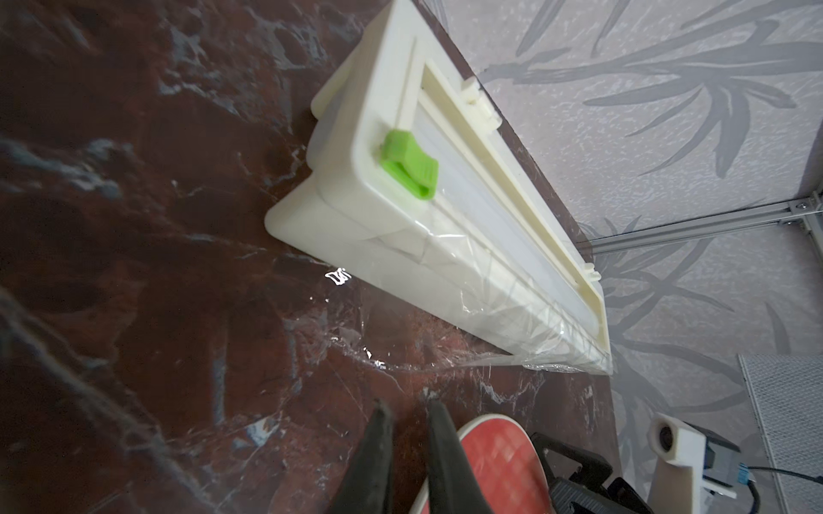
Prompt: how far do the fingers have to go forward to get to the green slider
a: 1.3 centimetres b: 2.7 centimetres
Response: b: 2.7 centimetres

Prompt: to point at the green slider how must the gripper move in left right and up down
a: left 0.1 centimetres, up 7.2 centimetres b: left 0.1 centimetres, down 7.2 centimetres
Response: a: left 0.1 centimetres, up 7.2 centimetres

